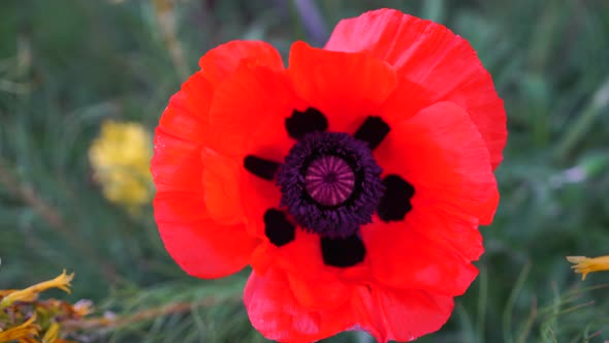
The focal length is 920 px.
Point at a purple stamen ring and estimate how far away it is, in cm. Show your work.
Pixel: (330, 184)
Edge pixels: (303, 136), (357, 229)
Span in the image = √((357 − 303)² + (229 − 136)²) = 108 px
Real span ≈ 3.8 cm
Depth = focal length × real span / span in the image = 920 × 3.8 / 108 = 32.4 cm
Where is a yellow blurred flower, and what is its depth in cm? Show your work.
Pixel: (123, 162)
Edge pixels: (115, 121), (131, 209)
Span in the image = √((131 − 115)² + (209 − 121)²) = 89 px
Real span ≈ 4.4 cm
Depth = focal length × real span / span in the image = 920 × 4.4 / 89 = 45.5 cm
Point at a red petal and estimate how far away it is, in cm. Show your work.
Pixel: (430, 65)
Edge pixels: (344, 20), (505, 119)
Span in the image = √((505 − 344)² + (119 − 20)²) = 189 px
Real span ≈ 6.3 cm
Depth = focal length × real span / span in the image = 920 × 6.3 / 189 = 30.7 cm
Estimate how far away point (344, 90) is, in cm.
31.7
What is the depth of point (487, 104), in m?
0.306
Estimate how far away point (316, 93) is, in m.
0.319
